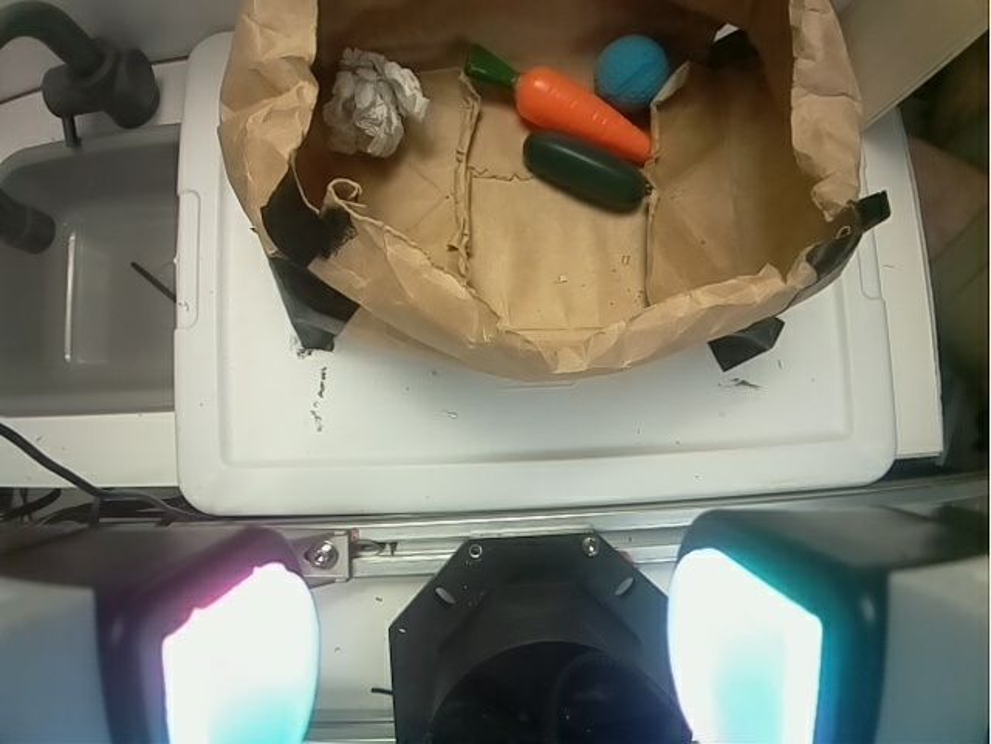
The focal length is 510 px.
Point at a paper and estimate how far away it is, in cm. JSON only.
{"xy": [373, 104], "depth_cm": 24.9}
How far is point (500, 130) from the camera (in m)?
0.295
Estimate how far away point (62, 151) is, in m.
0.318
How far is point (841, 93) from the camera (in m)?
0.183
